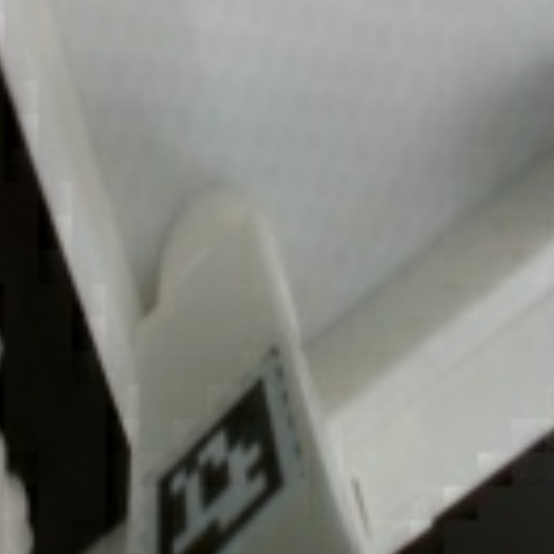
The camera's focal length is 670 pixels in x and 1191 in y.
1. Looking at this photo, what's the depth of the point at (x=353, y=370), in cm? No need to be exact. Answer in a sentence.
From the viewpoint of this photo, the point at (x=353, y=370) is 17 cm away.
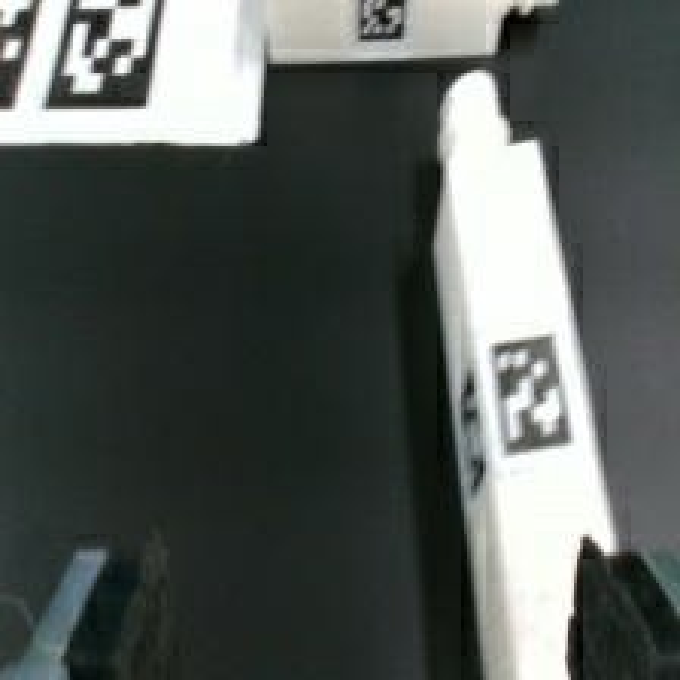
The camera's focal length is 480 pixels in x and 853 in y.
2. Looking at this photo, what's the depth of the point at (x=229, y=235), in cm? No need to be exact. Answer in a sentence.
From the viewpoint of this photo, the point at (x=229, y=235) is 19 cm away.
